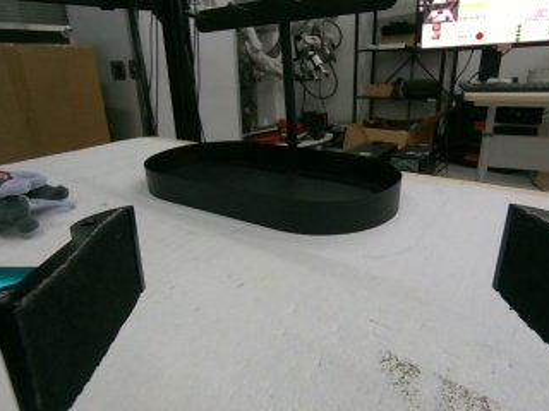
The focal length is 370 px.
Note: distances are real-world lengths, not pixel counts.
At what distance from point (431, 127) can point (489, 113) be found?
3.462 feet

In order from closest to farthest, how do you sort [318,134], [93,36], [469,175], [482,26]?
[482,26]
[93,36]
[469,175]
[318,134]

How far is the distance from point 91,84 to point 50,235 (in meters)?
1.93

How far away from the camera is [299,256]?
274mm

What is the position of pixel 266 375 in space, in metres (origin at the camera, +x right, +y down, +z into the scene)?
(-0.004, 0.079, 0.173)

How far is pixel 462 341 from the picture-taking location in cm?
18.6

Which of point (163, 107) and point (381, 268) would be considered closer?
point (381, 268)

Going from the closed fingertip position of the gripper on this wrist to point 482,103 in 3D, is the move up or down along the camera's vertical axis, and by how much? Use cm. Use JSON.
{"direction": "up", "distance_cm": 34.9}

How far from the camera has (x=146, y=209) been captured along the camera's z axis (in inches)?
14.60

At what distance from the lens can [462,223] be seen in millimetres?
314

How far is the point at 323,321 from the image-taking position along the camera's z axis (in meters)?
0.21

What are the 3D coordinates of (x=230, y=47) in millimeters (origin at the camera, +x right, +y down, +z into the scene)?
(-309, -1122, 2628)

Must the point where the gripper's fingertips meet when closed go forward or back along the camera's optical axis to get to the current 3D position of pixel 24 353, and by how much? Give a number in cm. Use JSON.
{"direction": "back", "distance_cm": 5.6}

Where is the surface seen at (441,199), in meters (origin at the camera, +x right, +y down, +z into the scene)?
(0.165, -0.006, 0.366)

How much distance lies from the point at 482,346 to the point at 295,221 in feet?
0.53

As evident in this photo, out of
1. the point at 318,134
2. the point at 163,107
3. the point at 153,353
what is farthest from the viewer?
the point at 318,134

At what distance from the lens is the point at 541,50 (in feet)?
8.04

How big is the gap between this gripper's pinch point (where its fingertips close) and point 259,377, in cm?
9.5

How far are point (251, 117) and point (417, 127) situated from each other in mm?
1434

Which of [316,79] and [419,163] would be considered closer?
[419,163]

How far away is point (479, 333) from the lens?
0.627 feet

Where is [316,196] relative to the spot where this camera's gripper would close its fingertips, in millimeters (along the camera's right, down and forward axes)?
(34, -16, 275)

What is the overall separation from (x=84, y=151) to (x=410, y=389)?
0.64 meters

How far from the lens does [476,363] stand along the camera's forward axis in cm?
17.2

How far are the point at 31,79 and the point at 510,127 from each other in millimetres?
2674

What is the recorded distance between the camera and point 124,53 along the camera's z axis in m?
2.15

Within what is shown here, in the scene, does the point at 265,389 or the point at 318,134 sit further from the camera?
the point at 318,134
